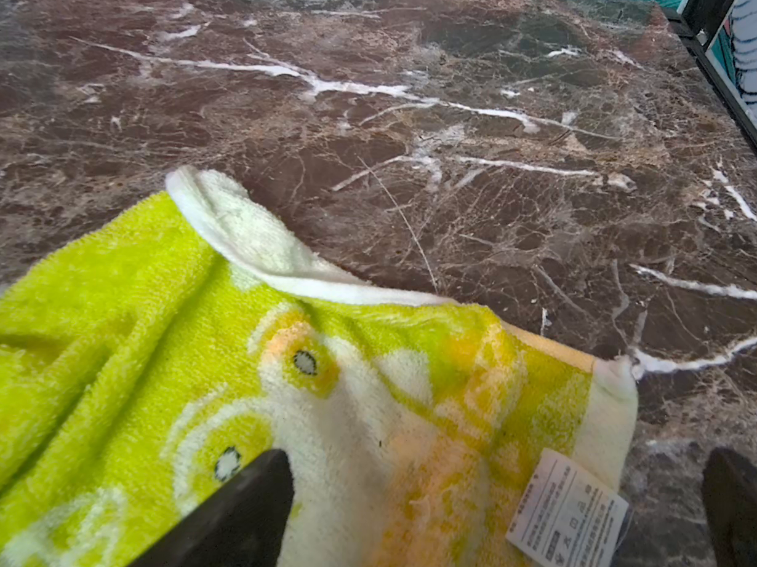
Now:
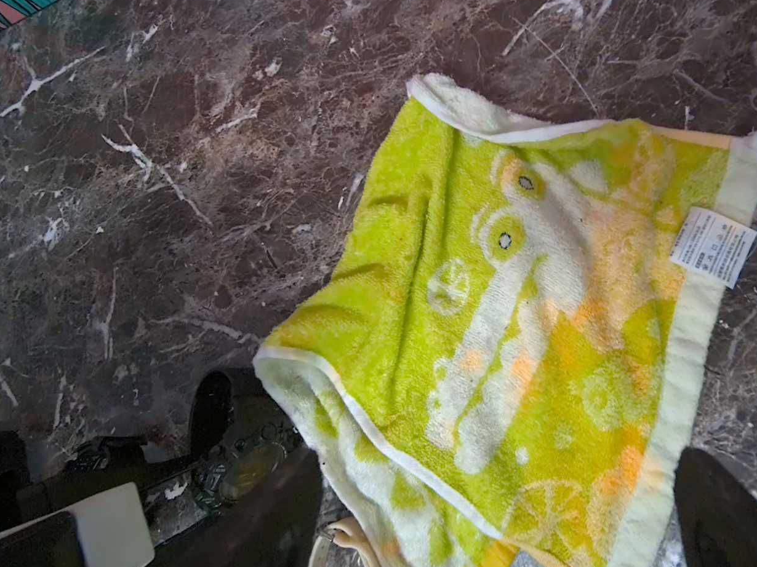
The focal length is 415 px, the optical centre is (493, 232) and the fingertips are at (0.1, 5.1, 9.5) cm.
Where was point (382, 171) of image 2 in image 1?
[45, 287]
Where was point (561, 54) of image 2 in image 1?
[406, 210]
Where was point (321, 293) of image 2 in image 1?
out of view
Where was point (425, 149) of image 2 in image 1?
[151, 271]
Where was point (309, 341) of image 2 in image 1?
out of view
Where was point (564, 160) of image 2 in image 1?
[377, 341]
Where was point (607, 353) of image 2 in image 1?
out of view
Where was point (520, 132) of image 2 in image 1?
[320, 283]
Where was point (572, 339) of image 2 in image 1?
out of view
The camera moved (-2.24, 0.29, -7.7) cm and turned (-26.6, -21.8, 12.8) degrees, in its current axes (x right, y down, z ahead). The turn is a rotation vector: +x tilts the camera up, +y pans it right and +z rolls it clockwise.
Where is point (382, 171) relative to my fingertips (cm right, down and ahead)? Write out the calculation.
Match in image 1: (45, 287)
Lens distortion: small
With the camera's turn undone = (45, 287) rotated by (26.6, 21.8, -12.8) degrees = (293, 161)
Parallax in x = 293 - 382 = -89 px
Pixels from centre = 293 - 493 = -200 px
Depth = (focal length · move right - pixels from centre · move ahead) / parallax = (415 · (-2.24) - (-200) · (-7.7)) / (-89) = (-929.6 - 1540) / (-89) = -2469.6 / (-89) = 27.7 cm
Right of the camera ≈ -7.5 cm
Down from the camera ≈ -3.8 cm
Offset = (right, down, depth) - fingertips = (-7.5, -3.8, 27.7) - (0.1, 5.1, 9.5) = (-7.6, -8.9, 18.2) cm
If I closed now, would that point be between the fingertips? no
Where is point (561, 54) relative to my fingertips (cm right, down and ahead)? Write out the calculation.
Match in image 1: (406, 210)
Lens distortion: small, but non-square pixels can throw off triangulation
Estimated depth ≈ 26.5 cm
Right of the camera ≈ 4.4 cm
Down from the camera ≈ -10.6 cm
Offset = (right, down, depth) - fingertips = (4.4, -10.6, 26.5) - (0.1, 5.1, 9.5) = (4.3, -15.7, 17.0) cm
If I closed now, would that point be between the fingertips? no
